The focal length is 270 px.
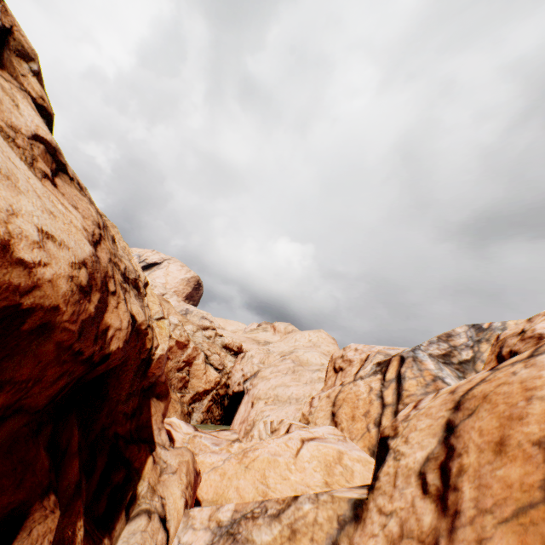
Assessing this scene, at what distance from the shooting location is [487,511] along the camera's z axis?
4523 millimetres

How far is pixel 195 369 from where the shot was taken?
102 ft

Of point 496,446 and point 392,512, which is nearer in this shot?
point 496,446

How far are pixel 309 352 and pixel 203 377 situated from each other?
12.6m

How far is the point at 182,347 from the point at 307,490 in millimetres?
20956

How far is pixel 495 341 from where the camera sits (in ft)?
41.9

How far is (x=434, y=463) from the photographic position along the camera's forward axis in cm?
660

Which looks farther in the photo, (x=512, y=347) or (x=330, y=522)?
(x=512, y=347)

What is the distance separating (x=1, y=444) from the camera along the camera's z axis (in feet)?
15.4

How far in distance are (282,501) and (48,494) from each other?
6557 millimetres

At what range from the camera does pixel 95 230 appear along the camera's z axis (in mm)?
8148

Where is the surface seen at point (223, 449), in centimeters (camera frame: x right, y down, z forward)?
(-305, 1102, 1700)

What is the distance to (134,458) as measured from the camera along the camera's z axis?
9.87 metres

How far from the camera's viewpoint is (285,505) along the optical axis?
333 inches

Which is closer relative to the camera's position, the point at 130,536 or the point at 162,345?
the point at 130,536

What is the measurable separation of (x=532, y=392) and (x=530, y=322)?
7889 mm

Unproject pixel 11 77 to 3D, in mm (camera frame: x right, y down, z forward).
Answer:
(-6802, -5093, 7102)

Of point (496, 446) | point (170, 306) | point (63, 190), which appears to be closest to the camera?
point (496, 446)

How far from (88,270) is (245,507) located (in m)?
8.97

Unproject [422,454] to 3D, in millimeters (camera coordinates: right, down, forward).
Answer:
(3936, 4762, 7137)

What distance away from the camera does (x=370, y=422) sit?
15320 millimetres

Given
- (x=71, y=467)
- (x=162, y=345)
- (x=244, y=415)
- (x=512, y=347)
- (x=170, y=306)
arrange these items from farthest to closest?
(x=170, y=306) → (x=244, y=415) → (x=162, y=345) → (x=512, y=347) → (x=71, y=467)

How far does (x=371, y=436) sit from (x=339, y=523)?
8204mm
